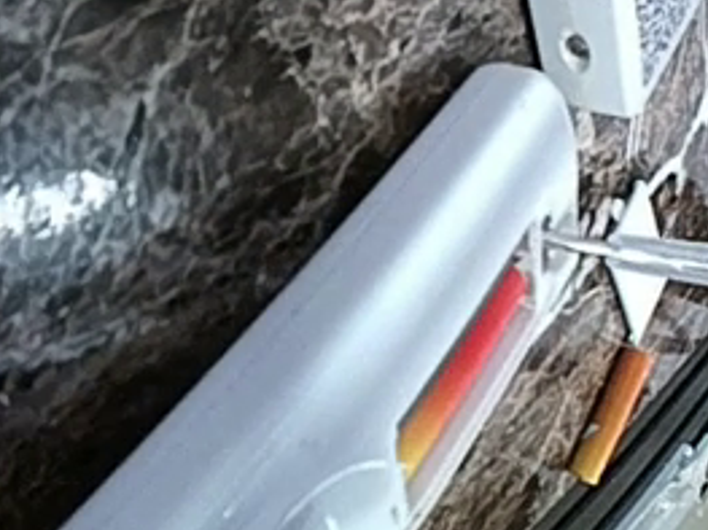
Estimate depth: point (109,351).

4.4 in

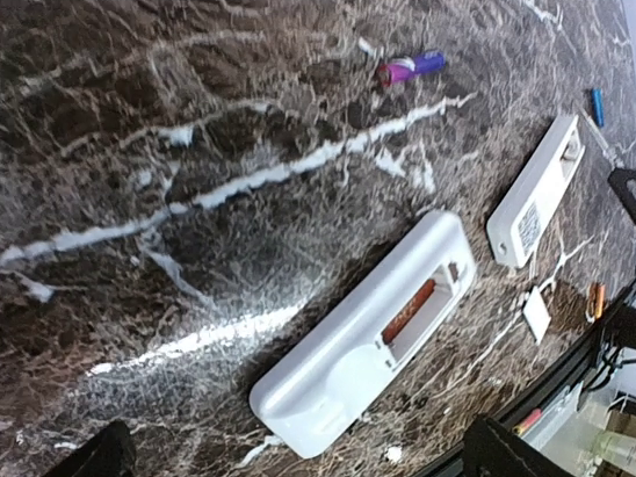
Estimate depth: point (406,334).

7.2 in

